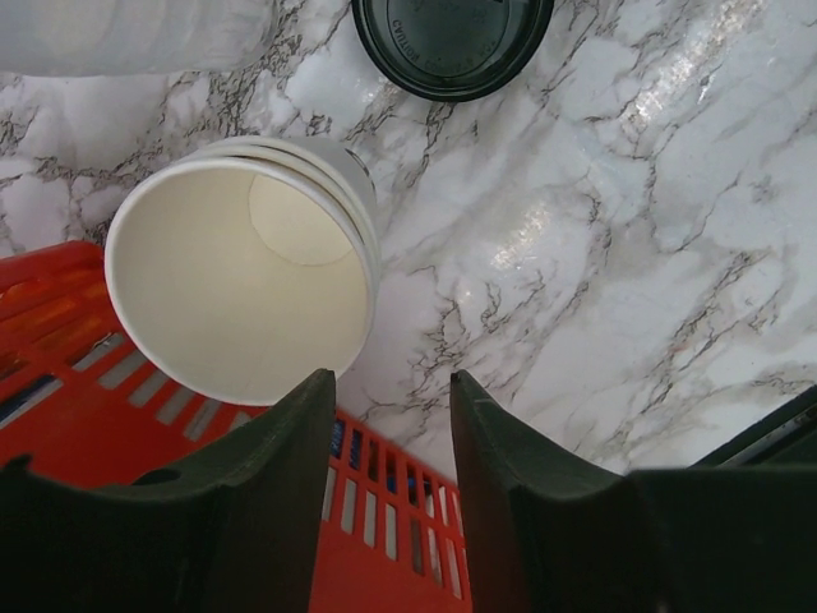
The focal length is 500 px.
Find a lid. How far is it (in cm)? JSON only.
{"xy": [447, 50], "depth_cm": 24.8}
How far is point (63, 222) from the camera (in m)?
0.31
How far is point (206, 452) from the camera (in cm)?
8.4
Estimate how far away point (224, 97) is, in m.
0.27
